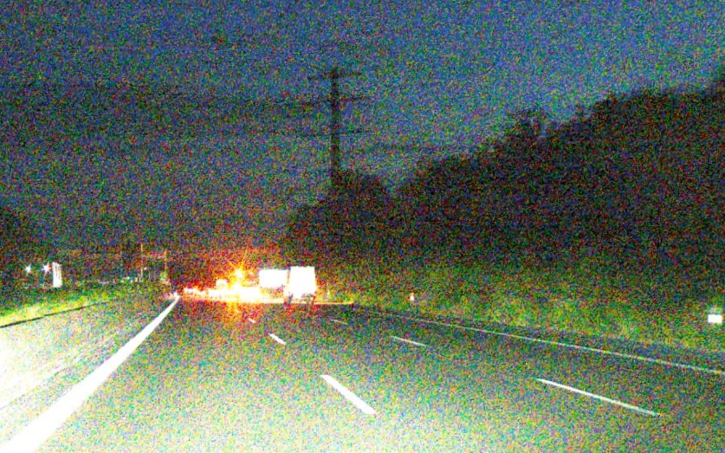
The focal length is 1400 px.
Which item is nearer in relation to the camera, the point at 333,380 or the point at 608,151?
the point at 333,380

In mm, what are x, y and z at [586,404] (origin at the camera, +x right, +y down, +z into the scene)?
(2834, 2162, 17972)

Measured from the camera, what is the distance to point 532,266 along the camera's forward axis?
2738 inches

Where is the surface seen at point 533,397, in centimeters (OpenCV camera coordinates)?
(225, 217, 1868)

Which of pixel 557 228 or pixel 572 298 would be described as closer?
pixel 572 298

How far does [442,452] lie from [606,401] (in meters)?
6.36

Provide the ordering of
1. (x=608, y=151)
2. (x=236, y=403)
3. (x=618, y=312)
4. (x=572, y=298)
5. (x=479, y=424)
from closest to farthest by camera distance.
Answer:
(x=479, y=424)
(x=236, y=403)
(x=618, y=312)
(x=572, y=298)
(x=608, y=151)

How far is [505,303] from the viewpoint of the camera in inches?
2336

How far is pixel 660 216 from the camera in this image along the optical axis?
5150 centimetres

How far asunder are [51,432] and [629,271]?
46968 millimetres

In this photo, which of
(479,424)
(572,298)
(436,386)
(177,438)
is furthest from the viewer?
(572,298)

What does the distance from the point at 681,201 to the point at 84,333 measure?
25943 millimetres

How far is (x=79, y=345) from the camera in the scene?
3054 cm

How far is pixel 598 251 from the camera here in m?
59.7

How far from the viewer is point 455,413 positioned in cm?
1672

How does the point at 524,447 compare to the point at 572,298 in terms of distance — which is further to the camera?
the point at 572,298

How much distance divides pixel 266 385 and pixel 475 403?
3.94m

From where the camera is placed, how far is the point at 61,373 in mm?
22301

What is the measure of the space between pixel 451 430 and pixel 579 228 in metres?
52.9

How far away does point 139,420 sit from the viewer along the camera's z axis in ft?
49.7

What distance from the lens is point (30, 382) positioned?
20.0 m

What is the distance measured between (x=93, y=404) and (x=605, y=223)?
5006cm

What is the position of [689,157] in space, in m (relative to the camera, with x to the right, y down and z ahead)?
(11.91, -2.41, 52.44)
